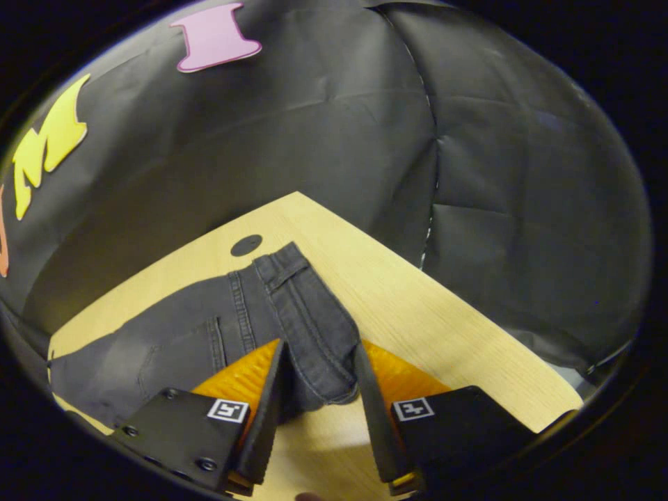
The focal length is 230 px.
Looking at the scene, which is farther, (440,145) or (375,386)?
(440,145)

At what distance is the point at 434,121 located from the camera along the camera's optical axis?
43.8 centimetres

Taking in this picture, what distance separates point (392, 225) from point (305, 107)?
1.236 ft

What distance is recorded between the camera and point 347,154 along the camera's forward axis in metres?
0.420

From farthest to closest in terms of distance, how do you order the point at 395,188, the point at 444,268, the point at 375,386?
the point at 444,268
the point at 395,188
the point at 375,386

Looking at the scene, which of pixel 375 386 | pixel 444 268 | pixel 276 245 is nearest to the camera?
pixel 375 386

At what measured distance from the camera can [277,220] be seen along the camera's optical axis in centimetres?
32.8

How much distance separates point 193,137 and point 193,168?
2.52 inches

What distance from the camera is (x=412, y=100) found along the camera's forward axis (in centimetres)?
39.8

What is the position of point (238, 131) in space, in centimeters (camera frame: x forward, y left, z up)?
(31.4, 16.1, 23.6)

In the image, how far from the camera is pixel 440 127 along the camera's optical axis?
439 mm

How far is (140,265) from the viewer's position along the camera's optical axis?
34.0 centimetres

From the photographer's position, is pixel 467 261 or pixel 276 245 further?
pixel 467 261

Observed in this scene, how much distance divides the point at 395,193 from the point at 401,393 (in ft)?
1.638

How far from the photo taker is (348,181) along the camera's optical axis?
17.76 inches

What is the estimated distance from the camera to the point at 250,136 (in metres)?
0.328

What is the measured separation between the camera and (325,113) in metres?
0.358

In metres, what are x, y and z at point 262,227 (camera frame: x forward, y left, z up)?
(0.324, 0.106, 0.039)

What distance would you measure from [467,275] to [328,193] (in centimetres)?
53.2

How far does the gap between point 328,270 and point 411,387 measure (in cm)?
14.7

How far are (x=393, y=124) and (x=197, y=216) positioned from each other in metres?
0.466

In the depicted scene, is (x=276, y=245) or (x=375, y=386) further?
(x=276, y=245)

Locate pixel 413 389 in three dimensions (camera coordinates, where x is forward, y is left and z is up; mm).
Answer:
(79, -37, -70)
